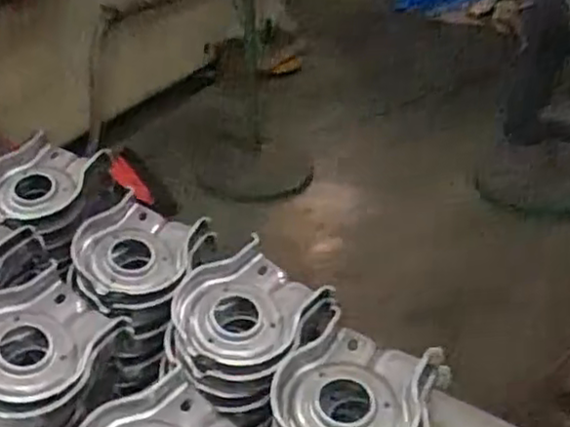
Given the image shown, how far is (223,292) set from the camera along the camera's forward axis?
59.2 centimetres

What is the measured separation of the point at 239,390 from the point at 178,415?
0.192 ft

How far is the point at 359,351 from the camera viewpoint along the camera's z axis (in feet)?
1.798

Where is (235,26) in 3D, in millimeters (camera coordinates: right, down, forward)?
(-185, -678, 2497)

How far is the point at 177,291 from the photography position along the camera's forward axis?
583mm

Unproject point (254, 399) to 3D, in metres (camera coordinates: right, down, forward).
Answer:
(-0.025, 0.147, 0.530)

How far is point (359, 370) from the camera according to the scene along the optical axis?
0.533 metres

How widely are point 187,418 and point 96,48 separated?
195.7 cm

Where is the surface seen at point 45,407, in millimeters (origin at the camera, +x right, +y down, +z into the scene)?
(-175, 141, 474)

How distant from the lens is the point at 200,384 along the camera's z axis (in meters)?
0.532

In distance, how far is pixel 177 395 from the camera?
495mm

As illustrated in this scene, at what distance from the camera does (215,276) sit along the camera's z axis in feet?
1.945

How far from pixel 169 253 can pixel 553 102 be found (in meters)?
0.350

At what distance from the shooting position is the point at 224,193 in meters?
2.521

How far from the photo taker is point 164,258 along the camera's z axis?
637 mm

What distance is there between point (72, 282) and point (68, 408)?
12.8cm

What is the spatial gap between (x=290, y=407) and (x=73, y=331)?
0.604 ft
